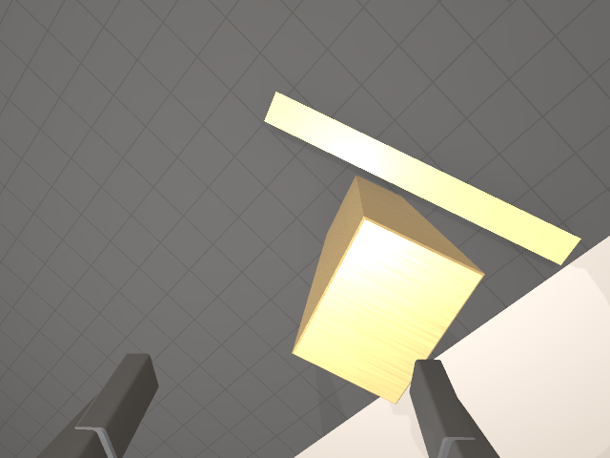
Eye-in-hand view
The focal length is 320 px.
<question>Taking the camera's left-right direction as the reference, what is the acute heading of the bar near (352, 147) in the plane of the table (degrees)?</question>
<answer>25 degrees.</answer>
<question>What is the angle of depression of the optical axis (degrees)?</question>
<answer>74 degrees.</answer>
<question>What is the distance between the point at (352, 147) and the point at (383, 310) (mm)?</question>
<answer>184 millimeters.</answer>
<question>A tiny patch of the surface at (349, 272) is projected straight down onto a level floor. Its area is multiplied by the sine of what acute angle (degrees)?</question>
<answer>90 degrees.</answer>
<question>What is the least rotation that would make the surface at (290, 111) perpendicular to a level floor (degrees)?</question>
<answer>90 degrees.</answer>
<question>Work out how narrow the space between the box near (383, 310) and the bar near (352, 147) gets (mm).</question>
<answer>7 millimeters.</answer>
